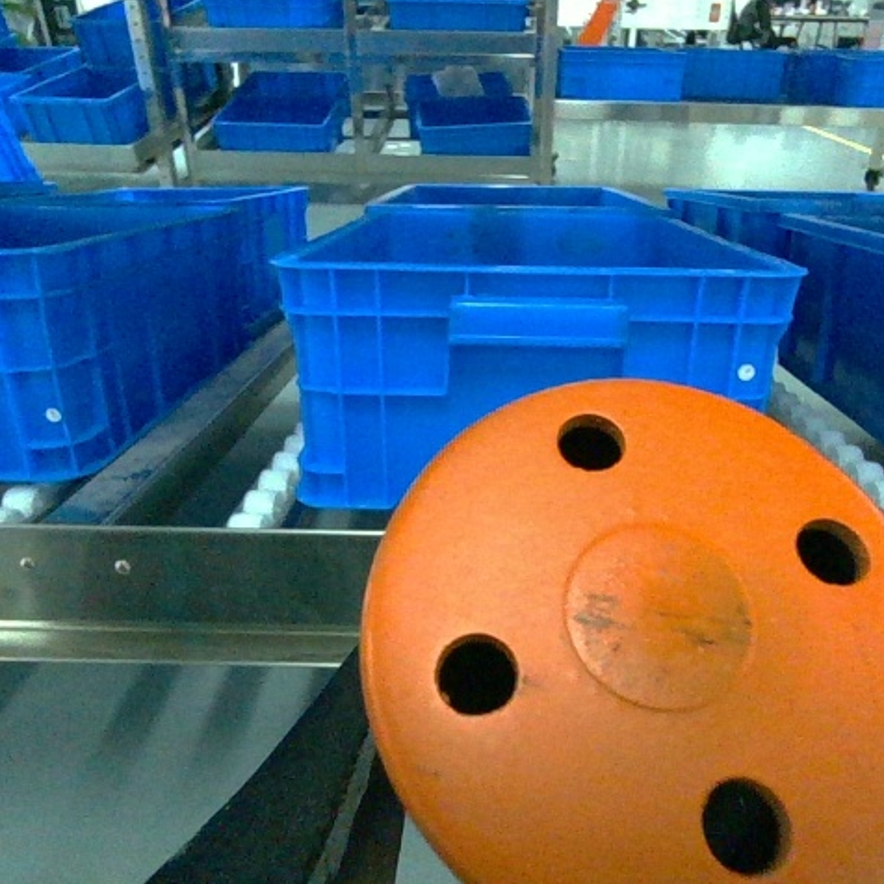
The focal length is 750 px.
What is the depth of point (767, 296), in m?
0.440
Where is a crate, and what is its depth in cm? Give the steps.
Position in the image: (533, 337)
Edge pixels: (300, 367), (788, 320)
Size in the image = sqrt((788 - 300)^2 + (367 - 320)^2) = 490 px
Actual size: about 29.6 cm
Distance = focal length * actual size / size in the image = 750 * 29.6 / 490 = 45.3 cm
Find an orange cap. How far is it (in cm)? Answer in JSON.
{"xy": [660, 643], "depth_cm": 7.4}
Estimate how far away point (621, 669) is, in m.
0.074
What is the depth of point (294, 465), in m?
0.594
